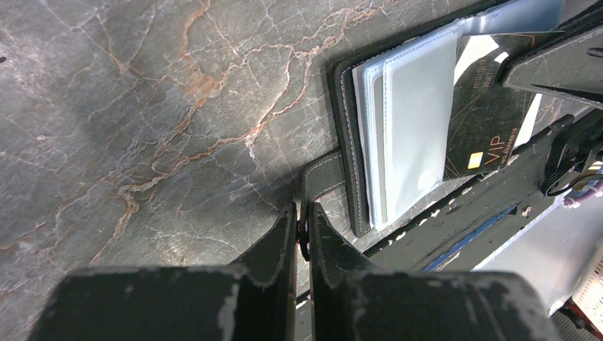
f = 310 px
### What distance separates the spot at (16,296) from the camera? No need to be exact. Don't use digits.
eleven centimetres

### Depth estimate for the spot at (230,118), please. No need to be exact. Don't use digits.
twelve centimetres

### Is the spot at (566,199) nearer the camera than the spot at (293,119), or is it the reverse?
the spot at (293,119)

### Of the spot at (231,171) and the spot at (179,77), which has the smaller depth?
the spot at (179,77)

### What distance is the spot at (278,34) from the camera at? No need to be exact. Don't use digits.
eleven centimetres

